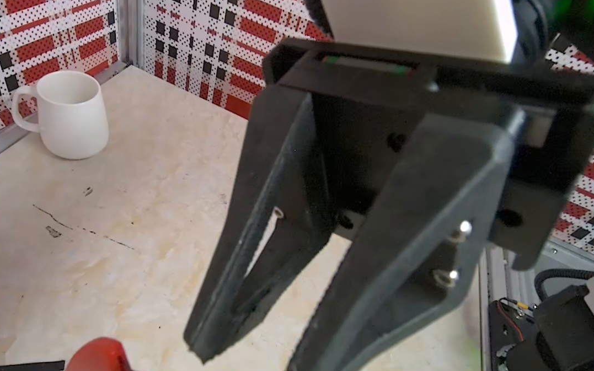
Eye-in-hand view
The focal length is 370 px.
Please report the distance between the lens and the white mug at (71, 113). In cm, please. Just the number.

46.3

Which lies at a shorter distance from the camera: the spot at pixel (71, 298) or the spot at pixel (153, 60)?

spot at pixel (71, 298)

If you measured straight from the white mug at (71, 113) to the spot at pixel (48, 55) with a ruler, what would you get? In cm, please. Just the number.

20.3

When you look at this picture and think about how far things are from the camera, which would you say is nearer, the spot at pixel (94, 273) or the spot at pixel (49, 135)?

spot at pixel (94, 273)

How far do you reckon the spot at pixel (499, 133) is from the spot at pixel (49, 135)? In cm, please. Just the number.

55.1

Depth estimate for the spot at pixel (48, 55), please. In cm, please. Just the number.

58.3

